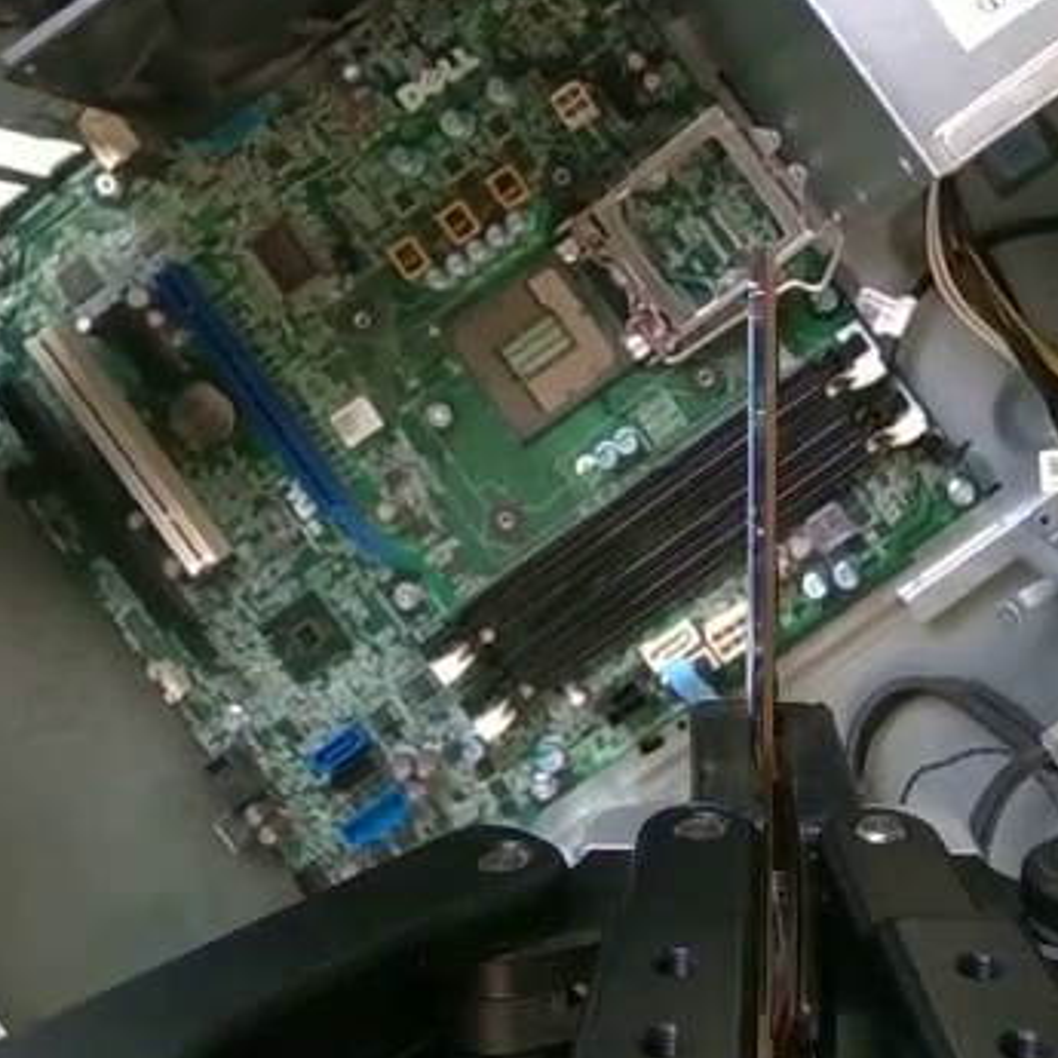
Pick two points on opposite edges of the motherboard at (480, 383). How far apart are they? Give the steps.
Physical size ≈ 25.0 cm
Opposite edges: (117, 622), (798, 174)
Apparent size = √((798 − 117)² + (622 − 174)²) = 815 px
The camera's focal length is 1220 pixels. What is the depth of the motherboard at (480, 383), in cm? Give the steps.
Depth = focal length × physical size / apparent size = 1220 × 25.0 / 815 = 37.4 cm
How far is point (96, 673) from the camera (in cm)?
35.8
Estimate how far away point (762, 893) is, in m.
0.108
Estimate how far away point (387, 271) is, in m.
0.370
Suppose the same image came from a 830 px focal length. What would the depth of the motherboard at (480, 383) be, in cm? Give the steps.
Depth = focal length × physical size / apparent size = 830 × 25.0 / 815 = 25.5 cm
